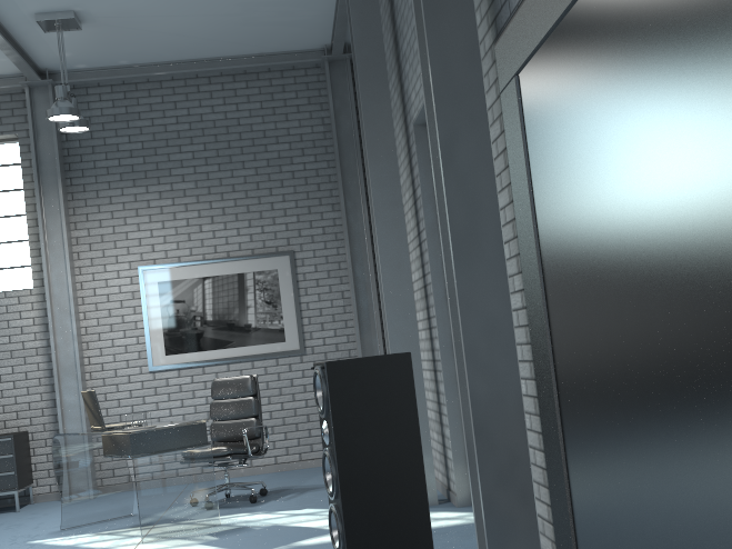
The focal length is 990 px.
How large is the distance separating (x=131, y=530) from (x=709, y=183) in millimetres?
6784

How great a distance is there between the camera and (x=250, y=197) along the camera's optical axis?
964 cm

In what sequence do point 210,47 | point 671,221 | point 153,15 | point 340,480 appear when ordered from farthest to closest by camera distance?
point 210,47 → point 153,15 → point 340,480 → point 671,221

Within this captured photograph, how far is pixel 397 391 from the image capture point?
2656mm

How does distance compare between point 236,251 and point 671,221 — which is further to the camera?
point 236,251

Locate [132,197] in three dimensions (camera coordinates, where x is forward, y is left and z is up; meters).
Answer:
(9.56, 2.24, 0.74)

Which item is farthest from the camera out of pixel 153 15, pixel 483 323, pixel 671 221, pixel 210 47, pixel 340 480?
pixel 210 47

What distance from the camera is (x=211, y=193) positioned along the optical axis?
31.5 feet

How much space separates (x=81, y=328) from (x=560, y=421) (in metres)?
8.85

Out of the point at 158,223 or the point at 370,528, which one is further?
the point at 158,223

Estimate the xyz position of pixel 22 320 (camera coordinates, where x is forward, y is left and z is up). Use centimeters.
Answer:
(938, 325, -44)

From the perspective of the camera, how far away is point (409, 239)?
722 centimetres

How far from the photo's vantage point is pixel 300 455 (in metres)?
9.46

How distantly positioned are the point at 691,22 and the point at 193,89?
30.8 feet

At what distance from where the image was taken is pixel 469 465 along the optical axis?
12.7ft

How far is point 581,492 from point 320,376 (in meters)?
1.67

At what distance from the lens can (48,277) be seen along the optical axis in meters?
9.17

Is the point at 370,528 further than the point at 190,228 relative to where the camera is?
No

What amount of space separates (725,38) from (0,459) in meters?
9.04

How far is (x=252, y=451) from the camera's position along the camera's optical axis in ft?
25.2

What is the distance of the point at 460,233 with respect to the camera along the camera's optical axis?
3.74 m

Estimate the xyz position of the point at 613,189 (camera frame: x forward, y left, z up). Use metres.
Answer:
(0.82, -0.21, 0.07)

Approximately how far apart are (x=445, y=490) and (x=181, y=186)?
4413 millimetres
